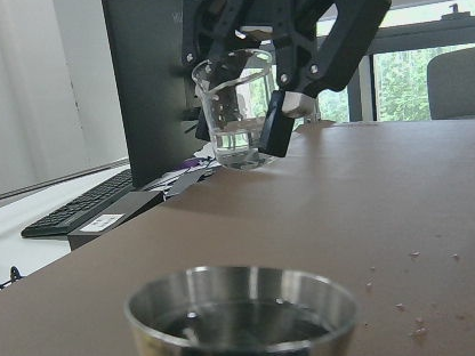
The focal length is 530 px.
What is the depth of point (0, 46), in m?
2.418
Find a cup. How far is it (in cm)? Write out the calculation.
Position in the image: (233, 82)
Opposite edges: (227, 52), (260, 164)
Apparent size = √((260 - 227)² + (164 - 52)²) = 117 px
Actual size ≈ 6.7 cm
Distance from the camera = focal length · actual size / apparent size = 530 · 6.7 / 117 = 30.4 cm
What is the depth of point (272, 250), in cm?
66.2
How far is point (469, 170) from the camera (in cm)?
81.5
